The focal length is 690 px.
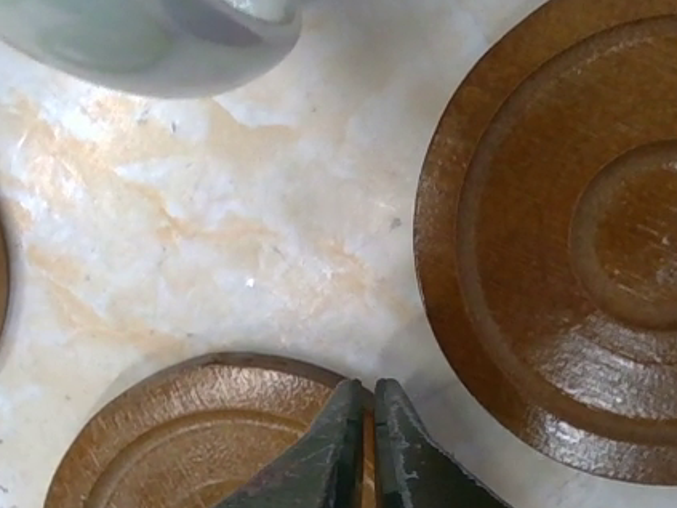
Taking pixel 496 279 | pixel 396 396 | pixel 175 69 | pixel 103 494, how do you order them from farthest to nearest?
pixel 103 494
pixel 496 279
pixel 396 396
pixel 175 69

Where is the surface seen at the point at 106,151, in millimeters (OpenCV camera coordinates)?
(-56, -24, 172)

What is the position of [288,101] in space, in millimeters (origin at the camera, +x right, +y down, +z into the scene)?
(-11, -35, 162)

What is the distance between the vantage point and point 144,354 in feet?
0.576

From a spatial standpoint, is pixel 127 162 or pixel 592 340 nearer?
pixel 592 340

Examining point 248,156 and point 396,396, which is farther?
point 248,156

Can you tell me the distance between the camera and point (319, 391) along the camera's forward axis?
0.159m

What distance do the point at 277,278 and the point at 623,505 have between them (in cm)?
9.8

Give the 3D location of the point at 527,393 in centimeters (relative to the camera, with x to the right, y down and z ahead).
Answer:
(4.2, 3.1, 14.9)

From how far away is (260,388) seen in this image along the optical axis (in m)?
0.161

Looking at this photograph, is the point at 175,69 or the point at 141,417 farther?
the point at 141,417

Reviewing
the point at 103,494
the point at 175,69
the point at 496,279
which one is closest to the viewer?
the point at 175,69

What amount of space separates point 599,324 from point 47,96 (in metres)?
0.140

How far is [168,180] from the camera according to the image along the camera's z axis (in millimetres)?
170

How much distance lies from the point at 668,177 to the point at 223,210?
100 millimetres

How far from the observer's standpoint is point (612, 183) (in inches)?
5.69

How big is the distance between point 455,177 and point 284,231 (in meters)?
0.043

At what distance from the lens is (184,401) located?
0.165 metres

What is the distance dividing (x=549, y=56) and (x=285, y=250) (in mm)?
73

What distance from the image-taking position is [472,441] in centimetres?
16.1

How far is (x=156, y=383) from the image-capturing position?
0.549 ft

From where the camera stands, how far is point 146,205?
0.564 ft

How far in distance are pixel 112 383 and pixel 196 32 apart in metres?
0.121
